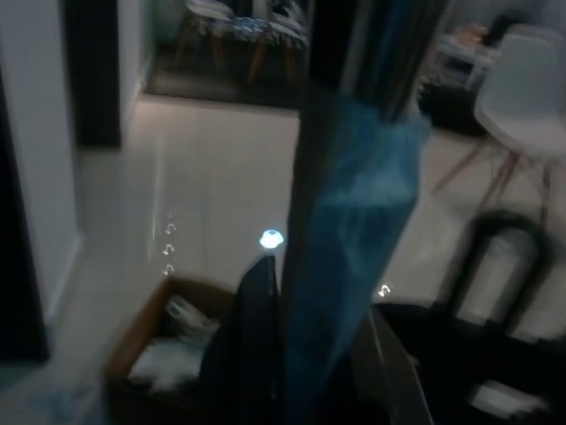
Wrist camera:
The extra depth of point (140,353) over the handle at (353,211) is 70.9cm.
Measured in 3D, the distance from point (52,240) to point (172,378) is 40.2cm.
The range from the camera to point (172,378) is 72.5cm.
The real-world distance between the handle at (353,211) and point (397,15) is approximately 3.6cm.
